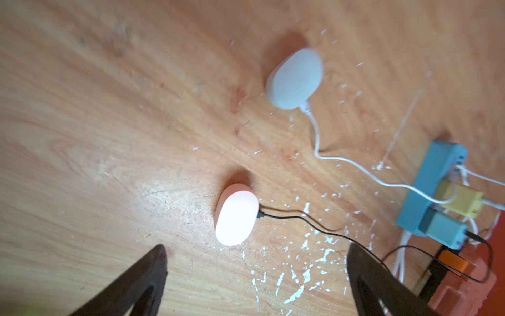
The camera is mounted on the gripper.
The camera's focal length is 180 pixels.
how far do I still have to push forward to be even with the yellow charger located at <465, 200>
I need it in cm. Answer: Roughly 14.1 cm
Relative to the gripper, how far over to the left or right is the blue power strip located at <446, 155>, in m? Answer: Right 0.317 m
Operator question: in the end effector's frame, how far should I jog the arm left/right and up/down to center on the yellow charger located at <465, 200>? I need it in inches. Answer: Right 12.3 in and down 3.5 in
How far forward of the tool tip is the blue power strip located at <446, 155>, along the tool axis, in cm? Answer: Roughly 19.7 cm
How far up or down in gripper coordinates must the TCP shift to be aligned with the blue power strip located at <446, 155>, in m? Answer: Down 0.048 m
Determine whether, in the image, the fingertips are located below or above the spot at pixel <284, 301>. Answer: Above
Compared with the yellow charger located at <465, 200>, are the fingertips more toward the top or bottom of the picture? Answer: Bottom
